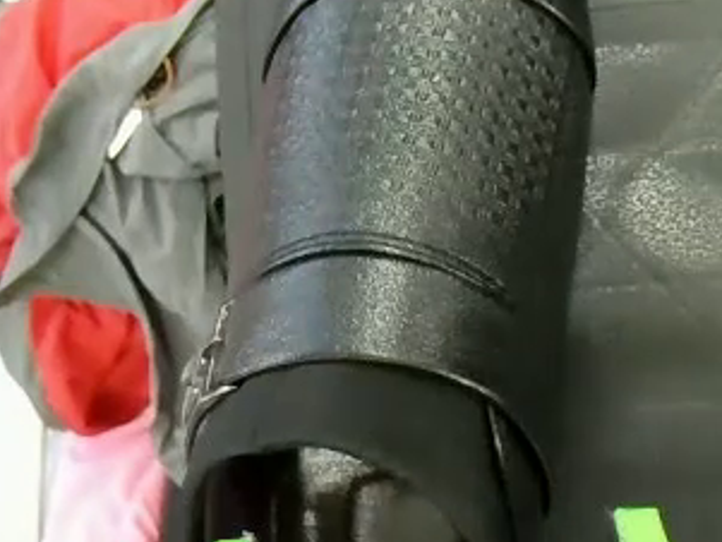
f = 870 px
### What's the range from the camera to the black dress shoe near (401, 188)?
162 mm.

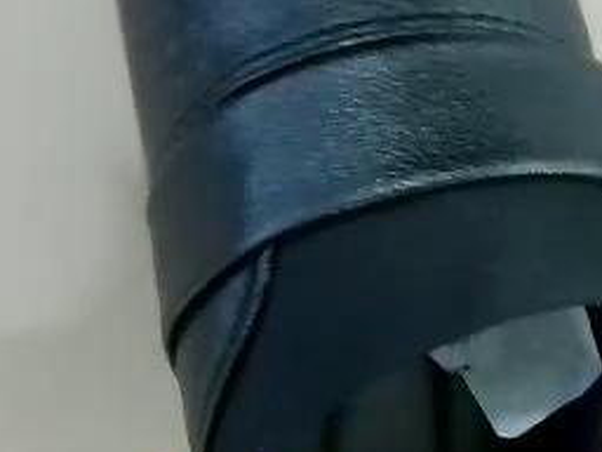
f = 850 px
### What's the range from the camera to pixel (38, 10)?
196 mm.

